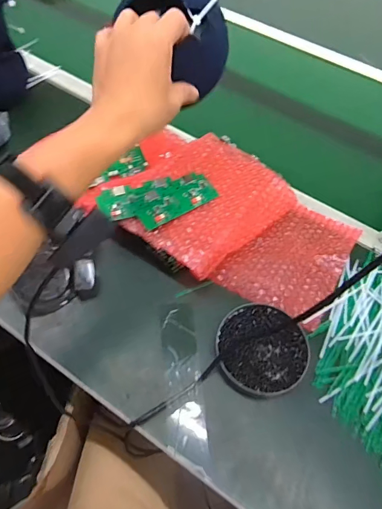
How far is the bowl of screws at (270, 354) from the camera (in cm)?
48.1
